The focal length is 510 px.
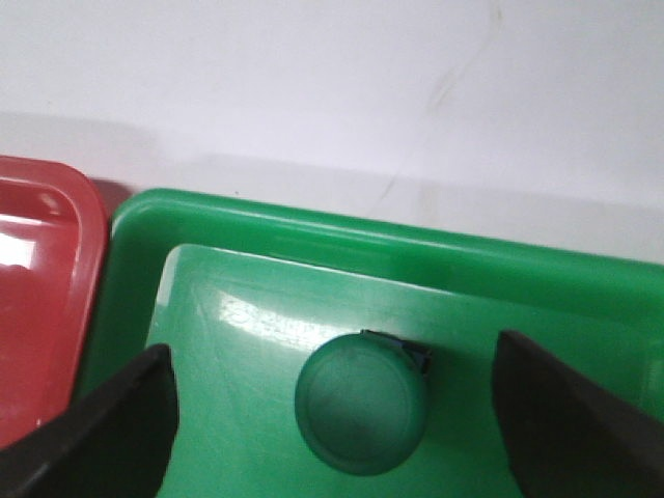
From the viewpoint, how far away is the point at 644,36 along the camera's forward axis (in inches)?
8.64

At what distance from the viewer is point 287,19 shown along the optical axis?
0.262 m

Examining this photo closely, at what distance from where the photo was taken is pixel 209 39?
0.271 metres

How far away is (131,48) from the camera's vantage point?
28.1 centimetres

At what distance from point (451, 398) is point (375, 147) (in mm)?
116

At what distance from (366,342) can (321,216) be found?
0.249 feet

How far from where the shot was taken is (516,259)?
19.0 centimetres

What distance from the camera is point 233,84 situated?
26.3 cm

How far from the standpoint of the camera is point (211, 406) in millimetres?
234

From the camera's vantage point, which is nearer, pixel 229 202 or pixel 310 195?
pixel 229 202

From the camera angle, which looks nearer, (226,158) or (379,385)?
(379,385)

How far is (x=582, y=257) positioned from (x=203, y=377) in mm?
168

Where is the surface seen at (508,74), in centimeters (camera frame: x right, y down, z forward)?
(8.1, -7.3, 23.1)

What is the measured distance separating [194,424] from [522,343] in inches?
6.90

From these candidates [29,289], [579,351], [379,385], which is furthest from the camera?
[29,289]

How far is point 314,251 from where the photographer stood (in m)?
0.223

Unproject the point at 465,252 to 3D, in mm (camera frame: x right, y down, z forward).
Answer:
(52, 6, 195)
